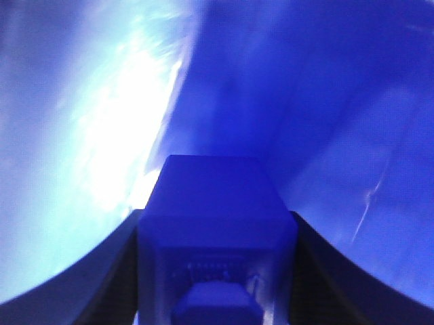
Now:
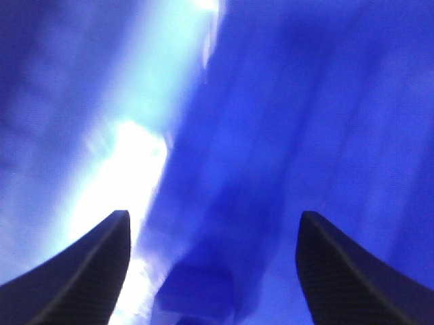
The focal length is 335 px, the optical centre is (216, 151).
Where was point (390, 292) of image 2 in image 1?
on the gripper
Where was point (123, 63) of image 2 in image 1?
out of view
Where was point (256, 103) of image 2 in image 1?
out of view
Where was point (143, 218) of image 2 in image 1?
[168, 109]
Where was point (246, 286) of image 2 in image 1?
[309, 200]
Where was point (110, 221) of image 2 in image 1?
on the gripper
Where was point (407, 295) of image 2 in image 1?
on the gripper
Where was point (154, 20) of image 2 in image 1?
out of view
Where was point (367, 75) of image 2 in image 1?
out of view
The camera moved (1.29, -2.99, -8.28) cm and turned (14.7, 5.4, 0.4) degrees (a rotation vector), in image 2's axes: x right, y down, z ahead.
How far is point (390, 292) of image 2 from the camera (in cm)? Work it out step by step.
In image 1: it moves with the camera, so can't triangulate
Estimated depth ≈ 7.1 cm
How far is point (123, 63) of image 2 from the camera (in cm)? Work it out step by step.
In image 1: out of view, so can't triangulate
Estimated depth ≈ 24.5 cm
